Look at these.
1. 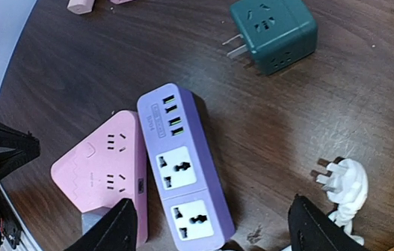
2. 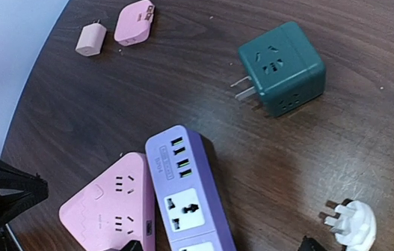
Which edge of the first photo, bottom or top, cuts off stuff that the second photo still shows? Top.
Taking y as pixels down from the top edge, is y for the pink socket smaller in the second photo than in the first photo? No.
